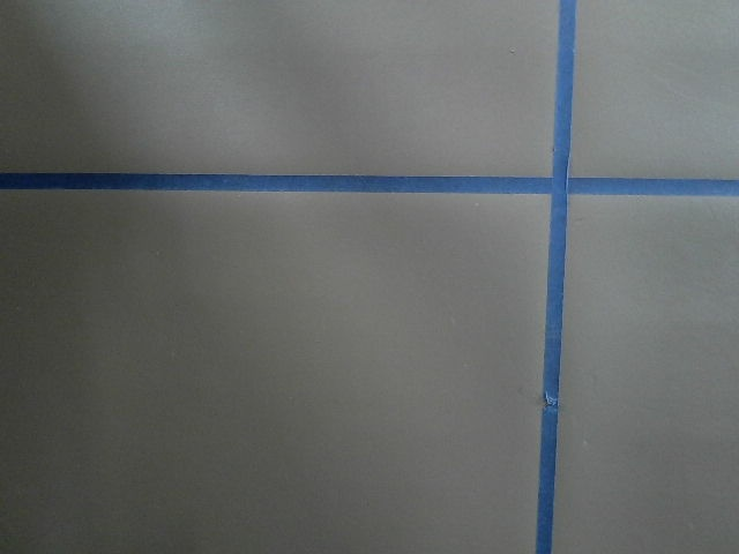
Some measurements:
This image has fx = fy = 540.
**Question:** Compute the depth of point column 114, row 500 in camera coordinates. I need it in centimeters.
**Answer:** 34.7cm or so.

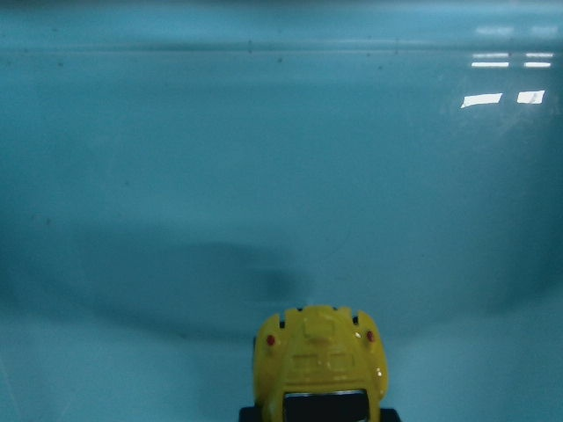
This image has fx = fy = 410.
**Question:** Compute the depth of point column 267, row 164 in camera coordinates. I need it in centimeters.
**Answer:** 16.7cm or so.

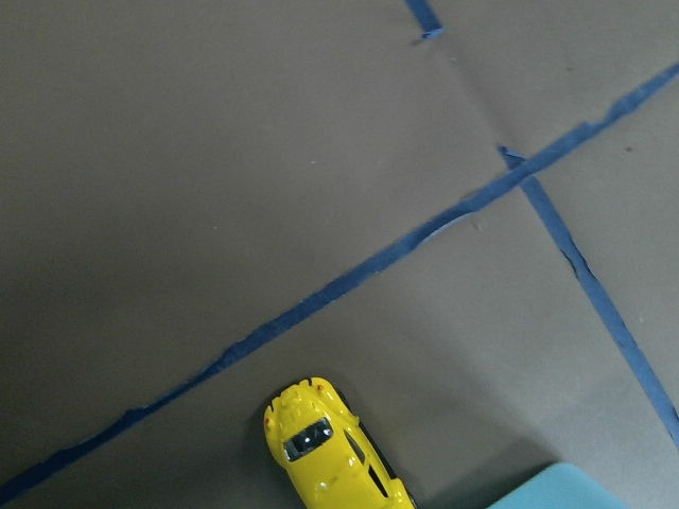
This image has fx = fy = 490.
**Question:** Compute the depth of point column 388, row 56 in camera coordinates. I need it in centimeters.
**Answer:** 26.4cm or so.

